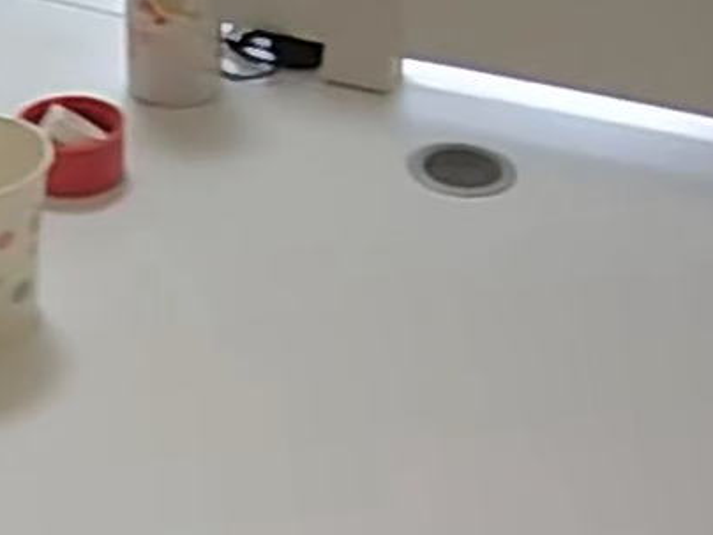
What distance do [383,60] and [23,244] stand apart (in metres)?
0.32

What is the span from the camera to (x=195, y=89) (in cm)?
76.1

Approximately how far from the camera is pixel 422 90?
0.80m

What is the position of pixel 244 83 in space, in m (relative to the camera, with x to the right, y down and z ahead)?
(-0.071, -0.116, 0.805)

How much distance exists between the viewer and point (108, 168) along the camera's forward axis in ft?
2.21

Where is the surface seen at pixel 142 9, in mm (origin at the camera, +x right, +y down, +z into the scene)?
(-123, -149, 730)

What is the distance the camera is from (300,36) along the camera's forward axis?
0.80 meters

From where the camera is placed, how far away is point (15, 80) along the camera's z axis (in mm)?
819

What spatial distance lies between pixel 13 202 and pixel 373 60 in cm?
31.5

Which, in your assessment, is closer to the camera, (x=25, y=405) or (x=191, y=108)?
(x=25, y=405)

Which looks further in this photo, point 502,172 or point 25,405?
point 502,172

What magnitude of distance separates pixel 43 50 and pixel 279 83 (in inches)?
6.35

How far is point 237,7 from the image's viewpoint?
801 mm

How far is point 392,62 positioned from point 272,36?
0.08 meters

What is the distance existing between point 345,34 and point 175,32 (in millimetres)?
110

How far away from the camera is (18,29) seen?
2.688 feet

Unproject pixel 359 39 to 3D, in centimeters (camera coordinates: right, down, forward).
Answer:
(0.2, -14.0, 78.7)

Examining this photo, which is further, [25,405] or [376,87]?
[376,87]

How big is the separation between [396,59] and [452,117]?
50mm

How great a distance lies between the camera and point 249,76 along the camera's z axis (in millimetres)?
823

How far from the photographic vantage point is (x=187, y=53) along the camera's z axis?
2.457 ft
